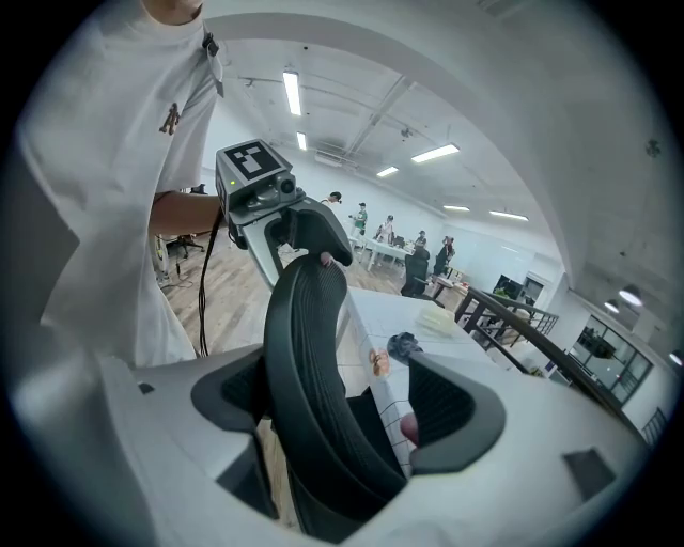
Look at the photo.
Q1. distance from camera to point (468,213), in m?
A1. 5.01

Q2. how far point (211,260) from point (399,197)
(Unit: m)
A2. 5.82

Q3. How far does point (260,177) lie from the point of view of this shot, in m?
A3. 0.17

